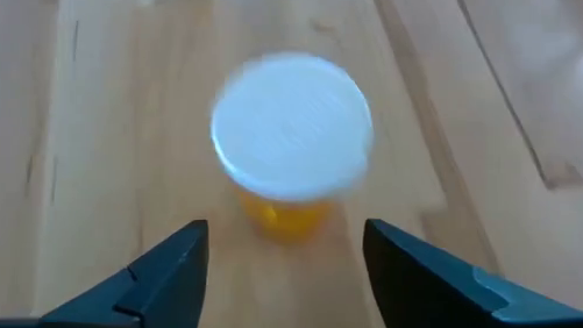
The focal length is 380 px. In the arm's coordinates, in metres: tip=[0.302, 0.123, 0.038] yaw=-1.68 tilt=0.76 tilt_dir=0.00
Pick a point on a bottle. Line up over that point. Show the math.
Bottle: pixel (291, 132)
Going straight down, the gripper lands at: (299, 271)
Offset right in the picture ≈ -0.001 m
Offset up in the picture ≈ 0.025 m
Picture right, in the arm's axes = (cos(yaw), sin(yaw)) = (cos(-1.68), sin(-1.68)) = (-0.109, -0.994)
Picture up, in the arm's axes = (-sin(yaw), cos(yaw)) = (0.994, -0.109)
Move = offset right × picture right + offset up × picture up = -0.001 × (-0.109, -0.994) + 0.025 × (0.994, -0.109) = (0.025, -0.002) m
Target = tip + move = (0.302, 0.123) + (0.025, -0.002) = (0.327, 0.121) m
Distance to move = √(0.025² + (-0.002)²) = 0.025 m
Lined up already (within 0.02 m)? 0.025 ≥ 0.02, so no
